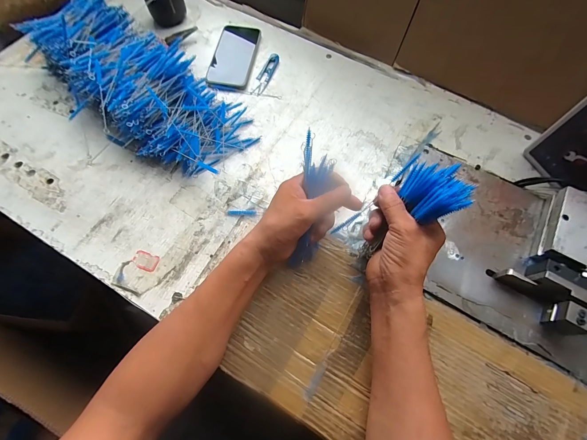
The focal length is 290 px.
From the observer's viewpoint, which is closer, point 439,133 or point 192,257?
point 192,257

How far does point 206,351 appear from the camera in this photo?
0.322 meters

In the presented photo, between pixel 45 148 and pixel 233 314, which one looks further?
pixel 45 148

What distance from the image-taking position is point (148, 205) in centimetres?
44.4

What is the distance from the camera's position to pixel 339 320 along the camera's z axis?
0.377 m

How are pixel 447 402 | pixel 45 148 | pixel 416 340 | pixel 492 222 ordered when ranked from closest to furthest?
pixel 416 340, pixel 447 402, pixel 492 222, pixel 45 148

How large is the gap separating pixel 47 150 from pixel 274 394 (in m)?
0.530

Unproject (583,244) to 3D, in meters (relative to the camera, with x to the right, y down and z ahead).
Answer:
(0.377, 0.031, 0.374)

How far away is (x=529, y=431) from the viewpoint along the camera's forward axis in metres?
0.333

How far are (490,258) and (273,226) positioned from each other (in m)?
0.314

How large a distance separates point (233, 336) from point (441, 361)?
26.3cm

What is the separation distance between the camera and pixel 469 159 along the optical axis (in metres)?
0.486

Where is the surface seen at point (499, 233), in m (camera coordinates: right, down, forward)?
(0.301, 0.020, 0.421)

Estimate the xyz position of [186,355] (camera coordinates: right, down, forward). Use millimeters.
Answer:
(-116, 147, 312)

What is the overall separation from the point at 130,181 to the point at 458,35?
616mm

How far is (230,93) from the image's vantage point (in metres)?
0.527

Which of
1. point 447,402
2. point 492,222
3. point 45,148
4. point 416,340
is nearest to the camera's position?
point 416,340

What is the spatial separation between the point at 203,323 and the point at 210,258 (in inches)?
4.30

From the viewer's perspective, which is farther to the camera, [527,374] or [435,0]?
[435,0]

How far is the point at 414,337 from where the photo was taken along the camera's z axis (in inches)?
11.71

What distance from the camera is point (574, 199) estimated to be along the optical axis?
0.399m

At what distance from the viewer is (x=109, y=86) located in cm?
45.8

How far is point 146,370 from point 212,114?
0.378 meters
